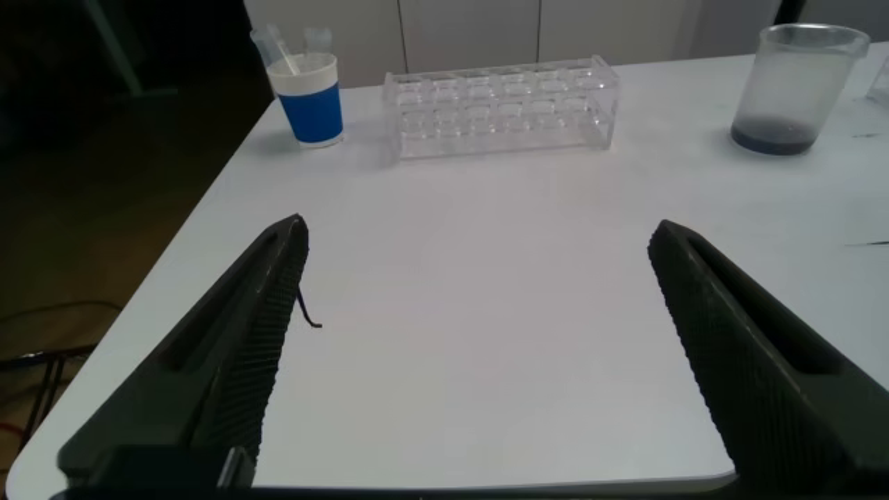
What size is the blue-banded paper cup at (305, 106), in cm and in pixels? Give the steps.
Actual size ≈ 10.8 cm
Endpoints: (300, 54), (309, 147)
Size in the image = √((309 − 300)² + (147 − 54)²) = 93 px
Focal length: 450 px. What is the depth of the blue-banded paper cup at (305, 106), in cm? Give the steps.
Depth = focal length × actual size / size in the image = 450 × 10.8 / 93 = 52.3 cm
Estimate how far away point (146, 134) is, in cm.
261.0
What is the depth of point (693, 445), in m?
0.241
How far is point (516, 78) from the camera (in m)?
0.495
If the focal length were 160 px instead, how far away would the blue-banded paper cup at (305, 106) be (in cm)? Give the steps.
Depth = focal length × actual size / size in the image = 160 × 10.8 / 93 = 18.6 cm
